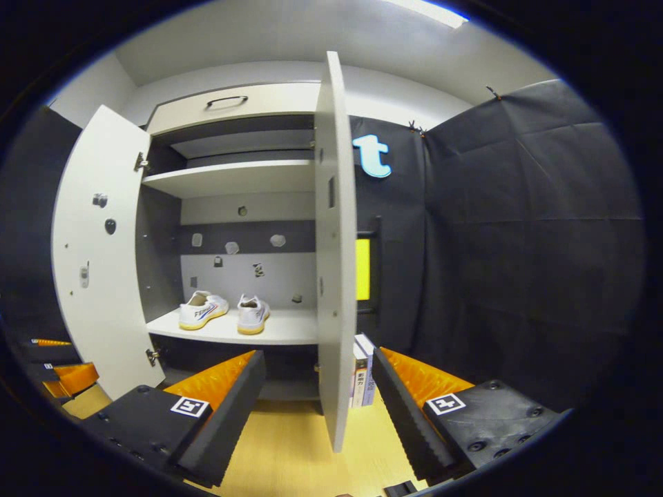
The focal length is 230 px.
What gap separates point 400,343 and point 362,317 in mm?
294

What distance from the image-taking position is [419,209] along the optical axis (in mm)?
1056

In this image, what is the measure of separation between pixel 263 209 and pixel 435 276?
0.842 meters

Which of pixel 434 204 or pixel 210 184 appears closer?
pixel 210 184

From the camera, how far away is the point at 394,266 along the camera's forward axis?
100.5 cm

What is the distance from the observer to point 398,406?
7.7cm

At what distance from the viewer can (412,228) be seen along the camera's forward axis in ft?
3.410

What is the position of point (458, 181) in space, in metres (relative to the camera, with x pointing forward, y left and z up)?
(0.879, -0.610, 0.360)

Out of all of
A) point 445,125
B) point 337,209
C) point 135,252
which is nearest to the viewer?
point 337,209

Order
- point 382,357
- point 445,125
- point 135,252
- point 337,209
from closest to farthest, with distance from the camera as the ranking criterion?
point 382,357 → point 337,209 → point 135,252 → point 445,125

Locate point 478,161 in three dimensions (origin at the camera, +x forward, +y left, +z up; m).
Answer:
(0.753, -0.671, 0.447)

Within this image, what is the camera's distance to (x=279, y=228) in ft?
2.366

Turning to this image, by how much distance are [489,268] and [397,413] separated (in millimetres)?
872

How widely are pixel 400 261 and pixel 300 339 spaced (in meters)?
0.711

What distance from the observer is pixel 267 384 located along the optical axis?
0.474 meters

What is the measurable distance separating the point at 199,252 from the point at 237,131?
18.93 inches

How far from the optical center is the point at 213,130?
0.483 m

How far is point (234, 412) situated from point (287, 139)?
761 mm

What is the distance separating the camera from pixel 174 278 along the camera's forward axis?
0.607 m

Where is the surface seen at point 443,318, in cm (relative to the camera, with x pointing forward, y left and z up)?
(90.3, -53.5, -37.0)

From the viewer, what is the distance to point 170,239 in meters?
0.595

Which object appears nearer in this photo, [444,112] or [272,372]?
[272,372]

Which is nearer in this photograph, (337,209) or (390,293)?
(337,209)
